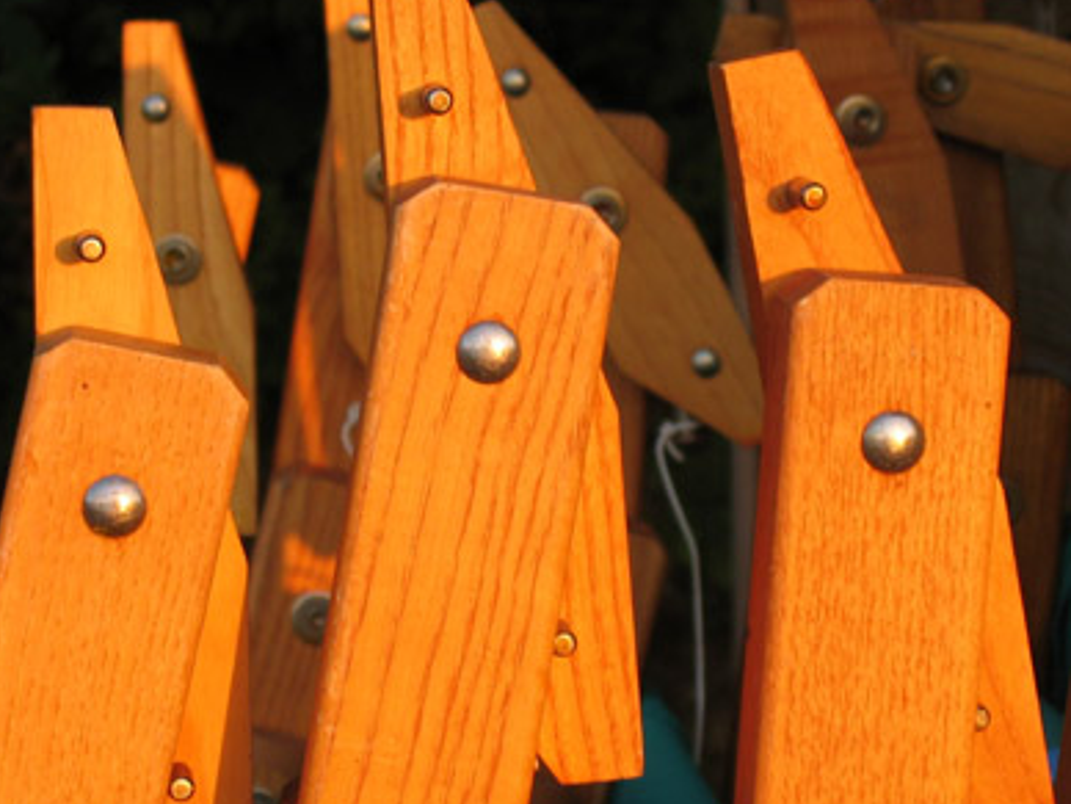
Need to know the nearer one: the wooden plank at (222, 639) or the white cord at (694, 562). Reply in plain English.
Comparing the wooden plank at (222, 639) and the white cord at (694, 562), the smaller distance from the camera belongs to the wooden plank.
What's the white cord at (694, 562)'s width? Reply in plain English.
The white cord at (694, 562) is approximately 0.4 cm in width.
